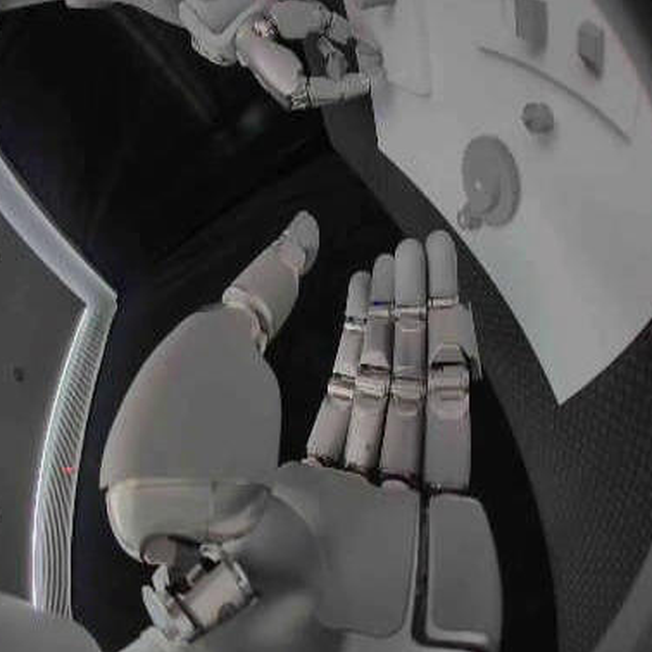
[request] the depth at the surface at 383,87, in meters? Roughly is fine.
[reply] About 0.25 meters.
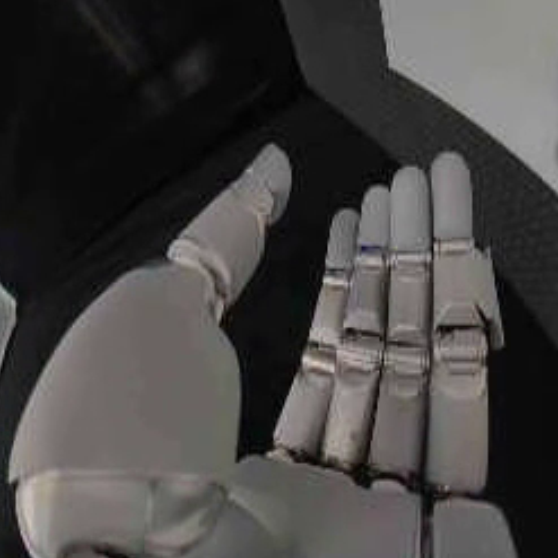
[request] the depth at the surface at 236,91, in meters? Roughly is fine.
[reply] About 1.21 meters.
